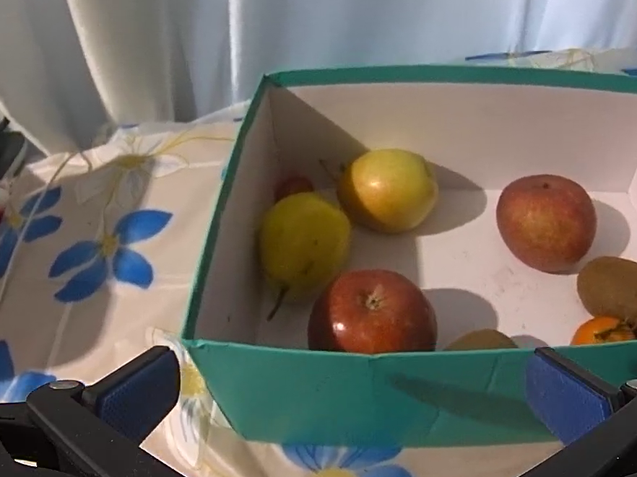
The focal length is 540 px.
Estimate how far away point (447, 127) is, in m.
0.37
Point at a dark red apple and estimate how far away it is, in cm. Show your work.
Pixel: (371, 312)
Edge pixels: (313, 311), (434, 311)
Span in the image = 434 − 313 = 121 px
Physical span ≈ 6.4 cm
Depth = focal length × physical span / span in the image = 540 × 6.4 / 121 = 28.6 cm
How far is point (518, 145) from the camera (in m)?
0.37
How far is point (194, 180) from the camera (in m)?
0.44
